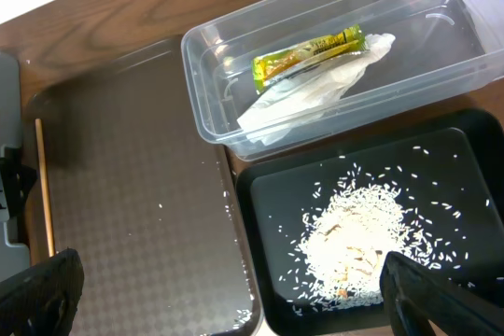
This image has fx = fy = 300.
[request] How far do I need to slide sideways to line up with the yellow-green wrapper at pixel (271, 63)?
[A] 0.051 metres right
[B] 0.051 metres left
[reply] [A] 0.051 metres right
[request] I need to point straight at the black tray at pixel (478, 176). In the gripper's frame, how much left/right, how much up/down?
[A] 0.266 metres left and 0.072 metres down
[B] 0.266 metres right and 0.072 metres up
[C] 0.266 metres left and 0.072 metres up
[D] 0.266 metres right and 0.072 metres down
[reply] [D] 0.266 metres right and 0.072 metres down
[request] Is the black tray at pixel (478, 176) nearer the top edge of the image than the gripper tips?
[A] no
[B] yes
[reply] [B] yes
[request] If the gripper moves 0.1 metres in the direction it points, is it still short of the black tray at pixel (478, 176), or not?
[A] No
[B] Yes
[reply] [B] Yes
